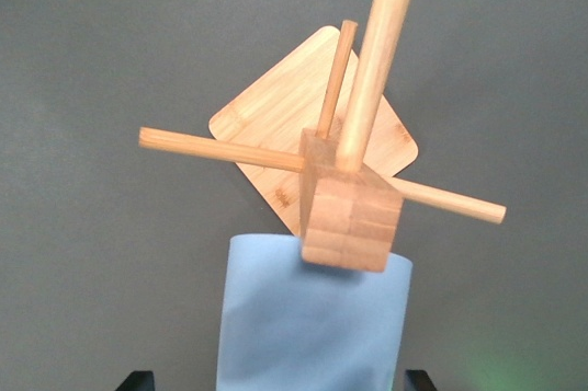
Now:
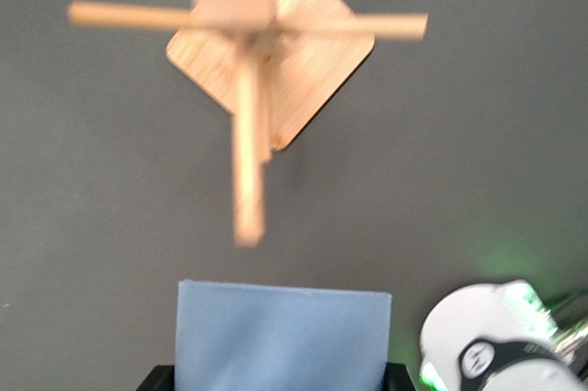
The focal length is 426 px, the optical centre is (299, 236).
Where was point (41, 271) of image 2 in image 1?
[25, 310]
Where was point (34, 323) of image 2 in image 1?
[3, 362]
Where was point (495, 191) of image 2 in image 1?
[506, 316]
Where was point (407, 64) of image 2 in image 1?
[444, 180]
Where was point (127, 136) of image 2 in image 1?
[149, 194]
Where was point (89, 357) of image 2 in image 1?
out of view
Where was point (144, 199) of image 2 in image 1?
[151, 259]
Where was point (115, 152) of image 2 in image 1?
[132, 208]
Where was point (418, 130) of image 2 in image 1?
[442, 245]
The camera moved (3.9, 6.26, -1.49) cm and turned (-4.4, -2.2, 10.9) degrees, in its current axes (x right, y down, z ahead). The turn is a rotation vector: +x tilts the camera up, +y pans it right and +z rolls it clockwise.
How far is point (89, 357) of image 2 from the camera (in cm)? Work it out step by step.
Match in image 1: out of view, so can't triangulate
Estimated depth ≈ 57.3 cm
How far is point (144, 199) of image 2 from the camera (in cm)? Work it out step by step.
Match in image 1: (151, 259)
Lens distortion: small
Corrected for the turn = (151, 259) rotated by (4.4, 2.2, -10.9) degrees = (173, 252)
Shift in y = 252 − 199 = 53 px
Pixels from centre = 252 − 236 = 16 px
Depth = (focal length × move down − pixels from centre × move ahead) ÷ shift = (426 × 6.26 − 16 × (-1.49)) ÷ 53 = (2666.76 − (-23.84)) ÷ 53 = 2690.6 ÷ 53 = 50.8 cm
